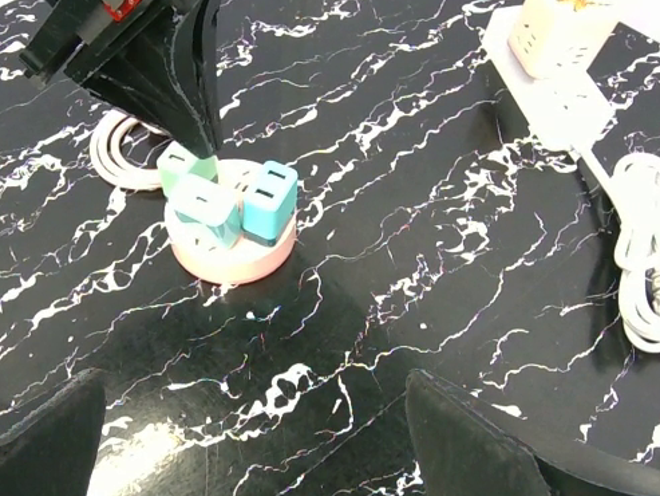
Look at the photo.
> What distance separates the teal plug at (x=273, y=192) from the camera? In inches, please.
The depth is 13.7 inches.
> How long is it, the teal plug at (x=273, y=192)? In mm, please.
About 56 millimetres, I think.
